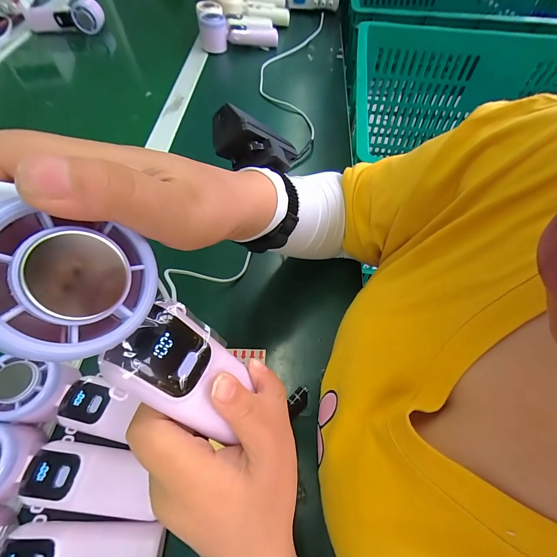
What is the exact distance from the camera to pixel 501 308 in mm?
158

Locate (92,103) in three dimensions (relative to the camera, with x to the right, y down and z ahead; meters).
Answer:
(-0.659, -0.623, 1.050)

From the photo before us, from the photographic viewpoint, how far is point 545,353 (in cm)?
14.1

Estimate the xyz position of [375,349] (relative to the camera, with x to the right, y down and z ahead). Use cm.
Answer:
(7.4, 5.4, 21.4)

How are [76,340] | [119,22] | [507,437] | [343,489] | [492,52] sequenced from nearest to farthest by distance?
[76,340] → [507,437] → [343,489] → [492,52] → [119,22]

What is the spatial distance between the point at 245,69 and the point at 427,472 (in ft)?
2.696

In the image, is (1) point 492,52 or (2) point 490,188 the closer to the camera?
(2) point 490,188

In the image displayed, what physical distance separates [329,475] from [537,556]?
119mm

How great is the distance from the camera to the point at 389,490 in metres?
0.168

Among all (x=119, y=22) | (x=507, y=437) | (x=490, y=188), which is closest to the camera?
(x=507, y=437)

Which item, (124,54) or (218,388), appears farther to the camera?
(124,54)

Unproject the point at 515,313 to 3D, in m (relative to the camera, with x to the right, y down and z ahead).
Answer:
(0.130, 0.019, 0.153)

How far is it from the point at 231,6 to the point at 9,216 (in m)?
0.859

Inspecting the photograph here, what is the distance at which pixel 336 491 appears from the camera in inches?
7.69

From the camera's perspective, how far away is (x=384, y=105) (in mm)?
711

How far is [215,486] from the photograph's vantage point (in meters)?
0.135

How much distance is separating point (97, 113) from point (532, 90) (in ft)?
4.321

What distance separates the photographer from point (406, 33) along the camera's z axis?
0.589m

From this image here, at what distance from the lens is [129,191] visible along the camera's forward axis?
0.324ft

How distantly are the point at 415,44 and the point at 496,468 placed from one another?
0.766 m

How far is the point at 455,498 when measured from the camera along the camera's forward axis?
0.143 metres

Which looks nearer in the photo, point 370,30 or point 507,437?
point 507,437
